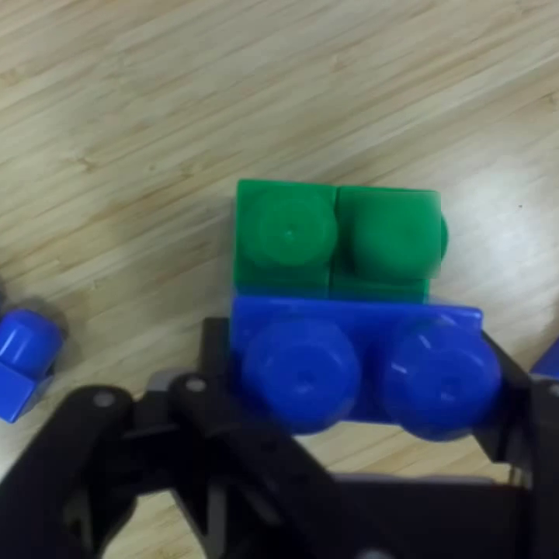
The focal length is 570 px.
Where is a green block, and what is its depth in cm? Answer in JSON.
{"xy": [285, 210], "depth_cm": 16.1}
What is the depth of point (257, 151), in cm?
24.9
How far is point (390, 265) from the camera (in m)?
0.163
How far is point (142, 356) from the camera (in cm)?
25.9
